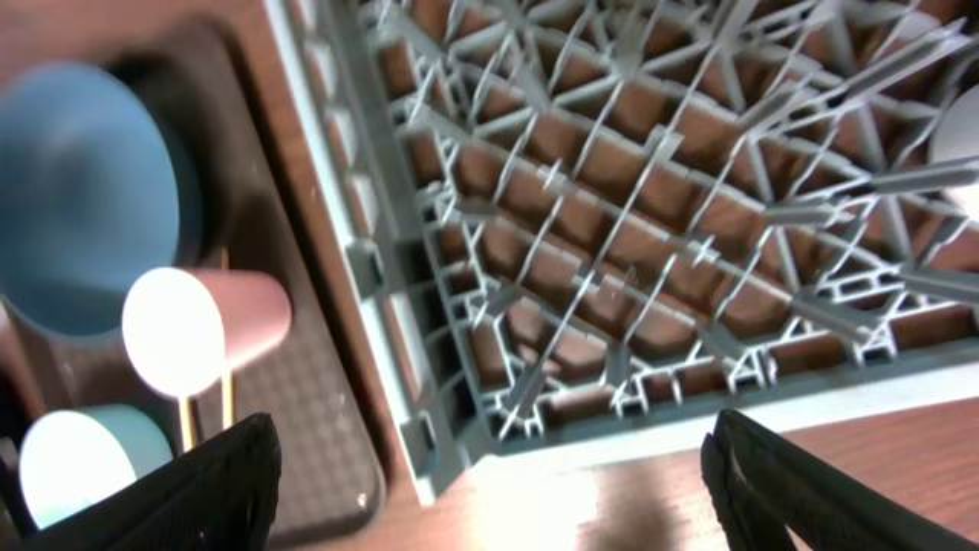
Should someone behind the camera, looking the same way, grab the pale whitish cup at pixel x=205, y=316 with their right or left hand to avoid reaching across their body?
left
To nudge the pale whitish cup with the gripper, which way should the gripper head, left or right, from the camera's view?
left
